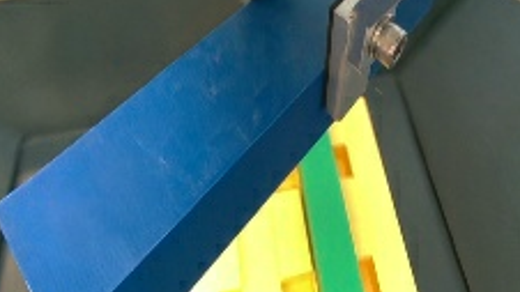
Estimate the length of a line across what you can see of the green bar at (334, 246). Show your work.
Physical size ≈ 4.0 cm
Edges: (311, 251), (352, 244)
Apparent size = √((352 − 311)² + (251 − 244)²) = 42 px
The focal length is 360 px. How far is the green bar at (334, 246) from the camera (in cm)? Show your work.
Depth = focal length × physical size ÷ apparent size = 360 × 4.0 ÷ 42 = 34.3 cm
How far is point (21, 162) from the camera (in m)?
0.471
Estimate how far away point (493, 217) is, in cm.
39.1
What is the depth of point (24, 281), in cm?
40.8
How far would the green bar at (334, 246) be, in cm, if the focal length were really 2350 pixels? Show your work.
Depth = focal length × physical size ÷ apparent size = 2350 × 4.0 ÷ 42 = 223.8 cm
